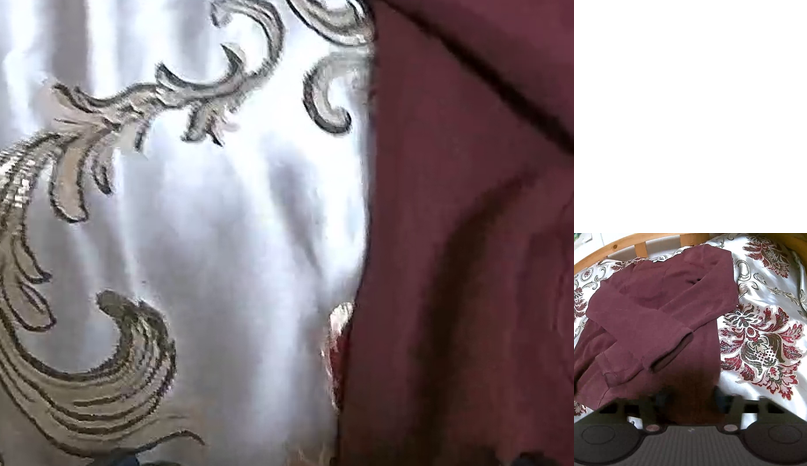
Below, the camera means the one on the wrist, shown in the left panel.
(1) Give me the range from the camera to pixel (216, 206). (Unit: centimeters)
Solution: 19.8cm, roughly.
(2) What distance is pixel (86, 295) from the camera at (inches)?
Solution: Around 6.7in.
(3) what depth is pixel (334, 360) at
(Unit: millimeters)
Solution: It's roughly 184mm from the lens.
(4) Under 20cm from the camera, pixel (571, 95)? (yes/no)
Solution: No
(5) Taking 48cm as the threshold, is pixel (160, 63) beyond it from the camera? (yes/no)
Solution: No
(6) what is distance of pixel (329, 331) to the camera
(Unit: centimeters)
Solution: About 18.9cm.
